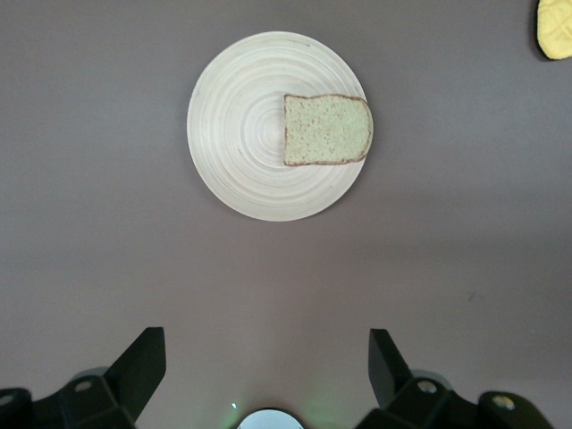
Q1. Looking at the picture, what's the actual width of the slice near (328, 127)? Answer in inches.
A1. 5.5 inches

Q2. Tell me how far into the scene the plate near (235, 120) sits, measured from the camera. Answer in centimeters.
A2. 58.8 centimeters

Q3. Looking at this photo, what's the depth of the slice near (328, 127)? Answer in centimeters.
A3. 55.7 centimeters

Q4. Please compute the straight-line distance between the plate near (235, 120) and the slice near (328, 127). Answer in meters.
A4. 0.159 meters

